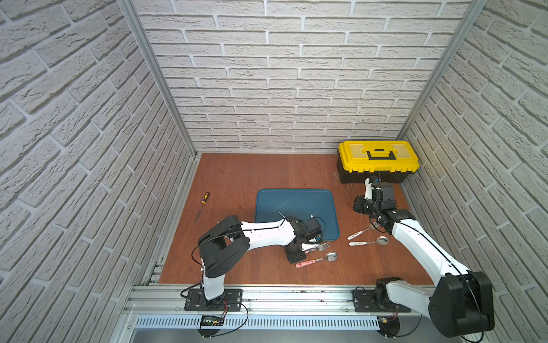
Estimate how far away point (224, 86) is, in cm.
94.9
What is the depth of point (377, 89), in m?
0.960
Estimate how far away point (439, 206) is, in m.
0.887
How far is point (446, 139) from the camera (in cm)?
84.2
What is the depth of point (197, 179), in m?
1.115
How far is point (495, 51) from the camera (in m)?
0.650
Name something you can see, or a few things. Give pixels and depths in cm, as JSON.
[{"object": "aluminium front rail frame", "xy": [268, 314], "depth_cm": 73.4}, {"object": "yellow black handled file", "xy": [206, 197], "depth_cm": 103.1}, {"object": "white handled fork", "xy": [350, 237], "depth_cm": 90.2}, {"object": "yellow black toolbox", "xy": [358, 161], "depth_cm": 97.2}, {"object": "small green controller board", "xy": [206, 320], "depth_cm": 73.7}, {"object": "round black connector box", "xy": [391, 325], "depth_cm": 72.2}]
